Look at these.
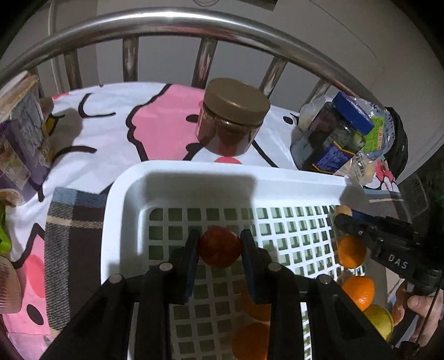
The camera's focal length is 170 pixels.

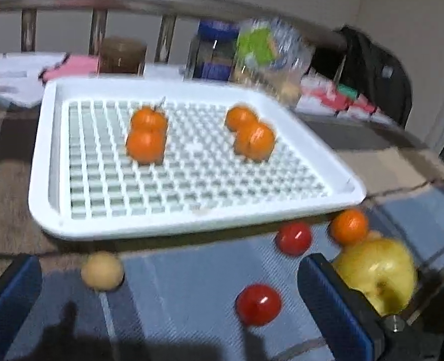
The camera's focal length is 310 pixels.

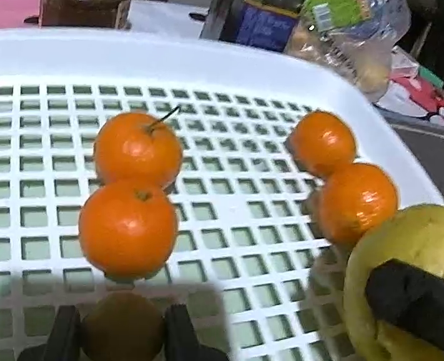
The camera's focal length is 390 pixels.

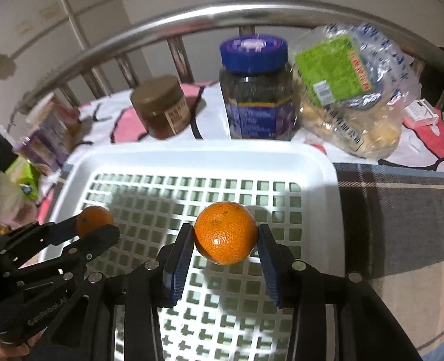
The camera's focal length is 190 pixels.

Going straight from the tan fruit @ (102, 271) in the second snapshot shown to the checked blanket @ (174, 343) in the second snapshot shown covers 0.064 metres.
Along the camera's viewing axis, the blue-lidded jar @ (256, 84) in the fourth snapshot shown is 0.151 metres out.
